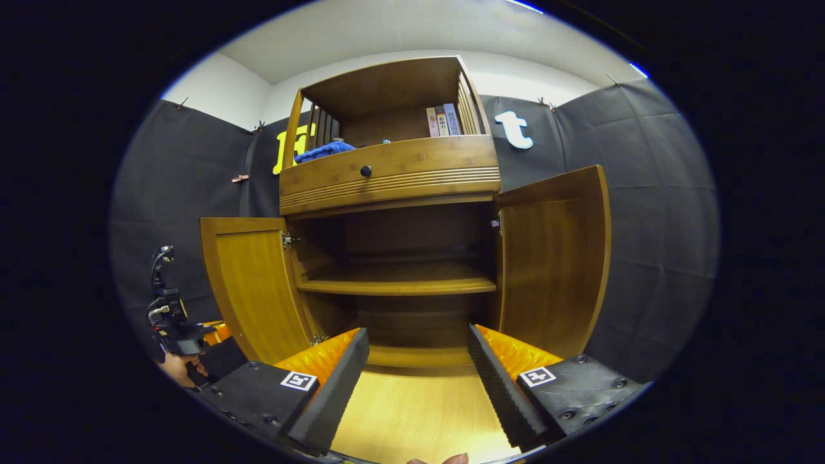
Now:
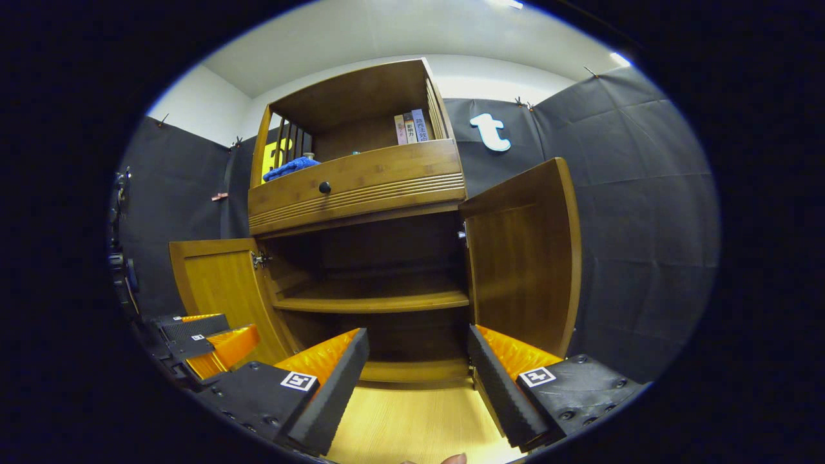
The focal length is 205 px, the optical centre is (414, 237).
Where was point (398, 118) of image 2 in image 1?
[430, 111]
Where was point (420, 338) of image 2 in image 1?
[436, 325]
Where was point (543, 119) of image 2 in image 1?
[564, 121]
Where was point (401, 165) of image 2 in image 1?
[441, 156]
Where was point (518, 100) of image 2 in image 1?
[541, 101]
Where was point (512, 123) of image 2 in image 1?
[535, 122]
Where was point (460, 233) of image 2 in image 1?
[493, 222]
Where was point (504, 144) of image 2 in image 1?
[527, 141]
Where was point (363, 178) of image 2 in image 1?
[404, 165]
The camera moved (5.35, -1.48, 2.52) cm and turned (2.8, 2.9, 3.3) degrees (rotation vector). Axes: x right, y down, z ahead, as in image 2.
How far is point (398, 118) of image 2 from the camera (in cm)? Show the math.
In image 1: (430, 111)
Lens distortion: too large to triangulate
Estimated depth ≈ 61.9 cm
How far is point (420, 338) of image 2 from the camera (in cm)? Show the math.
In image 1: (436, 325)
Lens distortion: too large to triangulate
Estimated depth ≈ 74.0 cm
